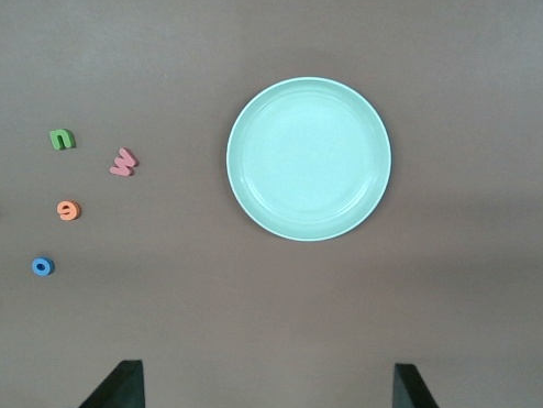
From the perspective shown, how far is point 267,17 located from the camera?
50.4cm

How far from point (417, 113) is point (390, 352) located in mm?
335

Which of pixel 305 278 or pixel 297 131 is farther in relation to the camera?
pixel 305 278

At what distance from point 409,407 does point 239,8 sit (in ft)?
1.595

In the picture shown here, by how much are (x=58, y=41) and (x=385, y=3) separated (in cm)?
38.9

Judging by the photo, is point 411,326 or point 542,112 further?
point 411,326

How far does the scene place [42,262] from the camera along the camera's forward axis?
594 millimetres

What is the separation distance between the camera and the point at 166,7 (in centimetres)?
51.1

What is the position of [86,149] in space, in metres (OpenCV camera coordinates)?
(-0.235, -0.070, 0.559)

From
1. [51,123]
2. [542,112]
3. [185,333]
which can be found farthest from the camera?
[185,333]

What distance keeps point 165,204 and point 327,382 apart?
34.6 cm

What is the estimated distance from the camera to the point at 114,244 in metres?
0.588

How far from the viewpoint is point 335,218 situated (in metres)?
0.543

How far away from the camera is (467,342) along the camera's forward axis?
22.89 inches

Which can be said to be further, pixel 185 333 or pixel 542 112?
pixel 185 333

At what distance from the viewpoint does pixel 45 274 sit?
1.965 feet

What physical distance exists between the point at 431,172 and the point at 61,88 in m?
0.473

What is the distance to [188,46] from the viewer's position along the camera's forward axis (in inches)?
20.43

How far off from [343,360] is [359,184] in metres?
0.262

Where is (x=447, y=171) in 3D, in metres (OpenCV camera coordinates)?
(0.225, -0.042, 0.528)

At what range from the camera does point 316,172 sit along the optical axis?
53.8cm

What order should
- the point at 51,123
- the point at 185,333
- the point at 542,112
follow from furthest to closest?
1. the point at 185,333
2. the point at 51,123
3. the point at 542,112

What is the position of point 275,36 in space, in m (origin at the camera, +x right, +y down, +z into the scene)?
(0.005, -0.197, 0.509)
